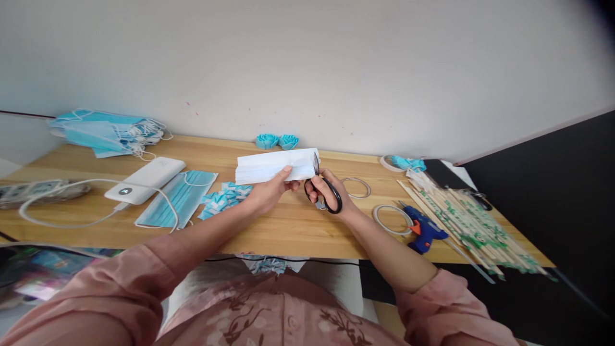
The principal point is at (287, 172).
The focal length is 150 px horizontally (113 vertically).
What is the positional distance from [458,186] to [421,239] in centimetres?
34.0

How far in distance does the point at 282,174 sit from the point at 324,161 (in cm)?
26.5

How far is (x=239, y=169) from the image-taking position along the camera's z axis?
0.289 meters

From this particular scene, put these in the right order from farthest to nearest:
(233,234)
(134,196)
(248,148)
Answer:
1. (248,148)
2. (134,196)
3. (233,234)

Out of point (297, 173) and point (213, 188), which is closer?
point (297, 173)

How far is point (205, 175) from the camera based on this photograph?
0.378 meters

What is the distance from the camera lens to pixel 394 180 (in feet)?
1.511

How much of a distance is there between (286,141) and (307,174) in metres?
0.222

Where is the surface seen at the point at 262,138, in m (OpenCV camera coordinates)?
(-0.075, -0.136, 0.457)

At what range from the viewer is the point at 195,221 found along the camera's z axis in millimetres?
299

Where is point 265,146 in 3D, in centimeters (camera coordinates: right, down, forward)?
(-6.8, -10.6, 46.5)

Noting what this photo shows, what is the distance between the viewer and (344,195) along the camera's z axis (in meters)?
0.274

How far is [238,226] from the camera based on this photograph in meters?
0.264

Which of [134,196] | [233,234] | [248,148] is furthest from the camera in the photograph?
[248,148]

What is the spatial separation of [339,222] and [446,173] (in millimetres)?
464

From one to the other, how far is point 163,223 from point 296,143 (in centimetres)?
40.7

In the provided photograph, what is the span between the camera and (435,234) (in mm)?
326

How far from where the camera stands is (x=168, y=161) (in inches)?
14.27

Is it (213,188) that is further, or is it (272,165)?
(213,188)

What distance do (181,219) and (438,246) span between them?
1.821 feet

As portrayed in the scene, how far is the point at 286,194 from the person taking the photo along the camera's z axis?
0.379 metres

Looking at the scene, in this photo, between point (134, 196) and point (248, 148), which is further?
point (248, 148)

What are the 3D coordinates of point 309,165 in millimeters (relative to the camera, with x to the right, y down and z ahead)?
(42, -17, 282)
